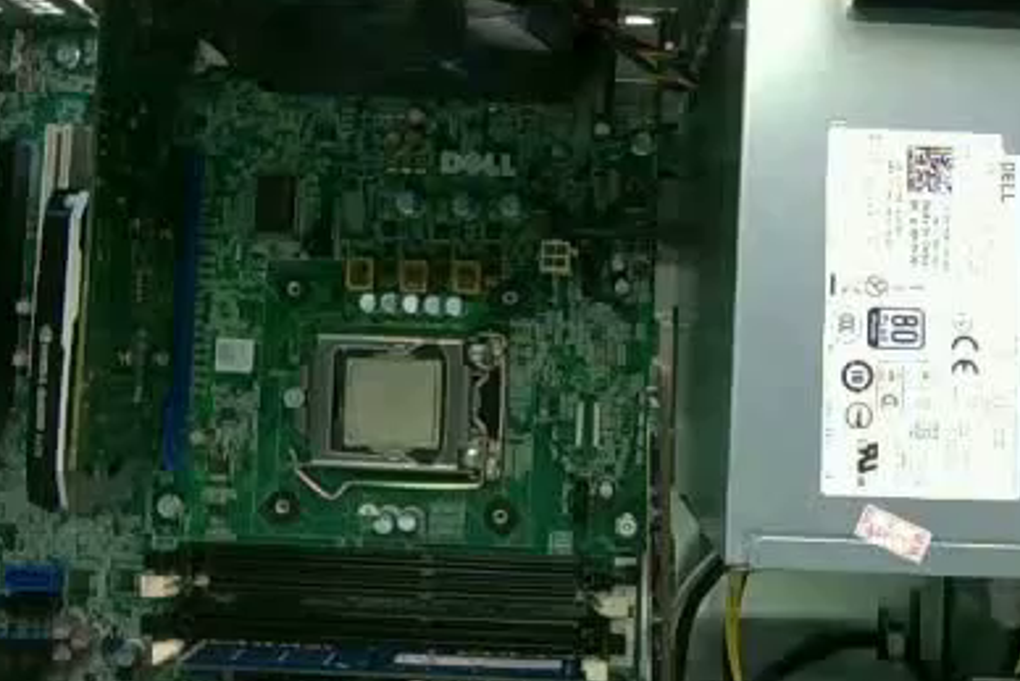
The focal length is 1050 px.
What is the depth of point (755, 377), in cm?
21.9
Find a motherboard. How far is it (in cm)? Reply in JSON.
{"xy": [306, 400], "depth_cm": 35.6}
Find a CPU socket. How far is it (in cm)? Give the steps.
Location: (398, 406)
Endpoints: (306, 407), (503, 407)
Span in the image = 503 - 306 = 197 px
Physical span: about 6.7 cm
Distance = focal length * physical span / span in the image = 1050 * 6.7 / 197 = 35.7 cm
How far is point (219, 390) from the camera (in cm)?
35.8
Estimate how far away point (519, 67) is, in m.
0.283
